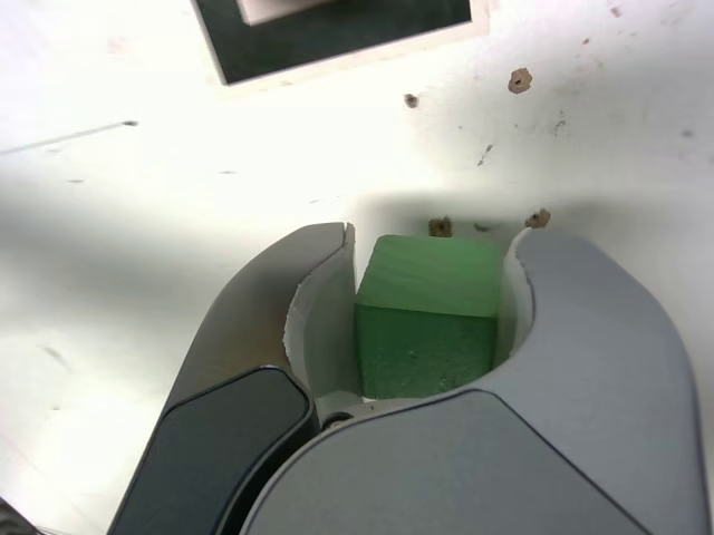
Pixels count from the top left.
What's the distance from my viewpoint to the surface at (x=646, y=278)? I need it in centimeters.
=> 18.2 cm
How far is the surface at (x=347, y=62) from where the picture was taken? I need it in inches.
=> 6.3 in
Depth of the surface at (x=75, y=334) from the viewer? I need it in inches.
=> 11.5 in
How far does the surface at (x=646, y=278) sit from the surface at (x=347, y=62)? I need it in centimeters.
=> 15.1 cm
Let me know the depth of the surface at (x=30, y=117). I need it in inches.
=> 8.1 in
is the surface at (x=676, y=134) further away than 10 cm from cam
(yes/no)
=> yes
